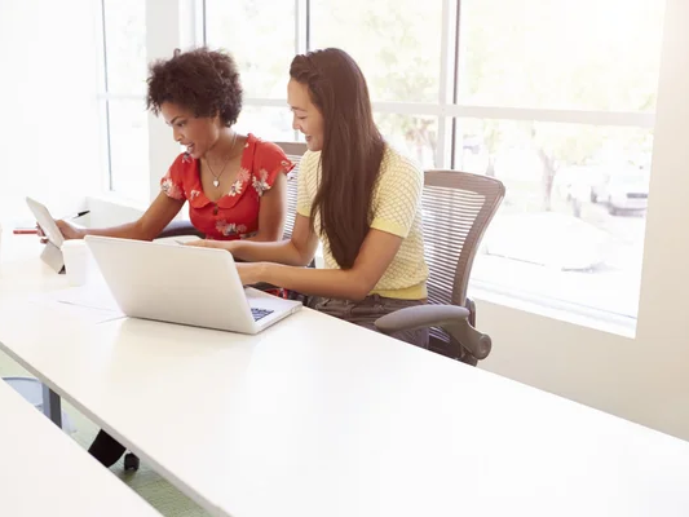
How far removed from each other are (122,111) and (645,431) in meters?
4.92

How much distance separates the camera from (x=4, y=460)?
3.33ft

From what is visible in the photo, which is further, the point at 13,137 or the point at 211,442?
the point at 13,137

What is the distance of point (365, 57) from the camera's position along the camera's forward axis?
3484 mm

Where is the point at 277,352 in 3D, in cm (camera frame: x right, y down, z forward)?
(-12, 17, 145)

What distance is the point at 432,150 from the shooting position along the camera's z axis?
10.6ft

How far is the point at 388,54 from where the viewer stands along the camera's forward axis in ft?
11.1

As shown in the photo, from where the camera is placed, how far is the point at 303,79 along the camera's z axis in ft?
6.36

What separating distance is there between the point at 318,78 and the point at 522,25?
1.26 meters

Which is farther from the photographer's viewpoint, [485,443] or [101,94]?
[101,94]

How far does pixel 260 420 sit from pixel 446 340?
0.93 metres

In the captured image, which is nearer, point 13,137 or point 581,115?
point 581,115

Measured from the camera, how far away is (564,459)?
41.1 inches

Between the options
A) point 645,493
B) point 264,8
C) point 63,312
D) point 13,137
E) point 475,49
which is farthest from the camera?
point 13,137

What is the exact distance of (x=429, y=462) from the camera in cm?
103

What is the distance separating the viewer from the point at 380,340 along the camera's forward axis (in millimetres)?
1529

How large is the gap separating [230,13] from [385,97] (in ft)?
4.75

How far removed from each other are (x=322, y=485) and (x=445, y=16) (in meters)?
2.44

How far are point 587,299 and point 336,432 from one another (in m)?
1.91

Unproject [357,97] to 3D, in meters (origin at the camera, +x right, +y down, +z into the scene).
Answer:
(0.03, -0.38, 1.91)

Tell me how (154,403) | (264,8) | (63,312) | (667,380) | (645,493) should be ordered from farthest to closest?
(264,8)
(667,380)
(63,312)
(154,403)
(645,493)

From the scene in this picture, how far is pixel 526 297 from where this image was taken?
3008 millimetres

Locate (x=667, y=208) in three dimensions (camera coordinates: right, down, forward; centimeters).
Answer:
(94, -15, 234)
